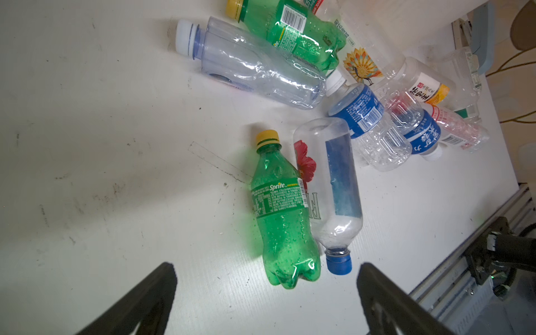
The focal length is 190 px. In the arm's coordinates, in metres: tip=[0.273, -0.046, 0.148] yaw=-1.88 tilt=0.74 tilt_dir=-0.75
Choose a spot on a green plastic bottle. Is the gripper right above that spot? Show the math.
Green plastic bottle: pixel (291, 257)
Spot straight below the gripper: (223, 235)
Offset right in the image: about 0.056 m
Offset up in the image: about -0.014 m
Image right, in the arm's axes = (cos(yaw), sin(yaw)) = (cos(-1.88), sin(-1.88)) = (-0.304, -0.953)
Image up, in the arm's axes = (-sin(yaw), cos(yaw)) = (0.953, -0.304)
Move = offset right * image right + offset up * image up = 0.056 * (-0.304, -0.953) + (-0.014) * (0.953, -0.304) = (-0.030, -0.049) m
Target = tip + move = (0.273, -0.046) + (-0.030, -0.049) = (0.243, -0.095) m
Distance to move = sqrt((-0.030)^2 + (-0.049)^2) = 0.057 m
Lined up (within 0.02 m)? 0.057 >= 0.02, so no
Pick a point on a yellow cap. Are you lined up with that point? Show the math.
Yellow cap: pixel (267, 137)
Spot straight below the gripper: (223, 235)
Offset right in the image: about 0.043 m
Offset up in the image: about 0.108 m
Image right, in the arm's axes = (cos(yaw), sin(yaw)) = (cos(-1.88), sin(-1.88)) = (-0.304, -0.953)
Image up, in the arm's axes = (-sin(yaw), cos(yaw)) = (0.953, -0.304)
Move = offset right * image right + offset up * image up = 0.043 * (-0.304, -0.953) + 0.108 * (0.953, -0.304) = (0.090, -0.074) m
Target = tip + move = (0.273, -0.046) + (0.090, -0.074) = (0.363, -0.120) m
Distance to move = sqrt(0.090^2 + (-0.074)^2) = 0.117 m
Lined up (within 0.02 m)? 0.117 >= 0.02, so no
